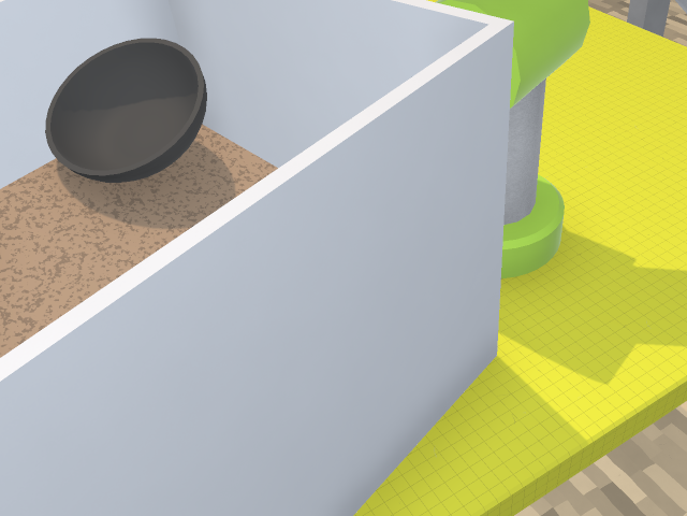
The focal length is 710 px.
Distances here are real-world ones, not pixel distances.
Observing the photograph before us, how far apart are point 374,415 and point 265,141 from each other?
213 mm

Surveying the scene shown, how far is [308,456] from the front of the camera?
0.318 metres

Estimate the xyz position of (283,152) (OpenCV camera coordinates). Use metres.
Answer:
(-0.039, -0.070, 0.472)

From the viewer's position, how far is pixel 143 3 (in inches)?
17.80

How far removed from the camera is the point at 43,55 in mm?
418

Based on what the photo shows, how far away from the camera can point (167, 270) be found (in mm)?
211

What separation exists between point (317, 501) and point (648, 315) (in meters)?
0.255

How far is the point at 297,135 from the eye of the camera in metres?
0.450

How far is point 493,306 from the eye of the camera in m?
0.413

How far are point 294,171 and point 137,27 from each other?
0.896 feet

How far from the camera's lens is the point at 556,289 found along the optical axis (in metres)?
0.486

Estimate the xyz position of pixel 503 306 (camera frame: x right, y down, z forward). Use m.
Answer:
(0.109, 0.033, 0.480)

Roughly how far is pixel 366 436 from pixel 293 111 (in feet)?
0.664

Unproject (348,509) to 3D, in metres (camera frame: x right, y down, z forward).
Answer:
(0.003, 0.131, 0.372)

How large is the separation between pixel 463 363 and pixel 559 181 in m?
0.230

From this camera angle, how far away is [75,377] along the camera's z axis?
201 mm

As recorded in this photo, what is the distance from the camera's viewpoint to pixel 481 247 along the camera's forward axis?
369mm
